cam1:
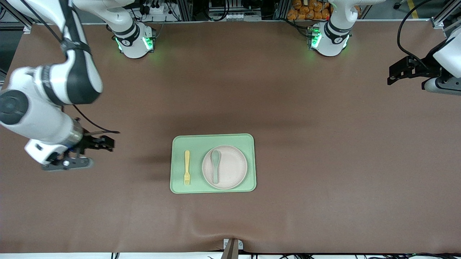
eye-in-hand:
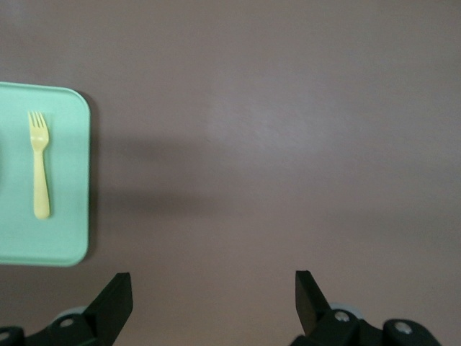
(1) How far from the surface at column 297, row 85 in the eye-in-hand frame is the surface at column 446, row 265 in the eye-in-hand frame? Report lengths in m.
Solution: 0.401 meters
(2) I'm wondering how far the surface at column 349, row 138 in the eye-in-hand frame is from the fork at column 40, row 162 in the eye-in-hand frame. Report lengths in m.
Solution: 0.468 meters
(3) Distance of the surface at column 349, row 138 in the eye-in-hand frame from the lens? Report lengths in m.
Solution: 0.435 meters
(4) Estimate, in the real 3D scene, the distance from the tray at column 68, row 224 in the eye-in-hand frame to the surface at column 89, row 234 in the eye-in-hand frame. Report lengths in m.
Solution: 0.033 meters
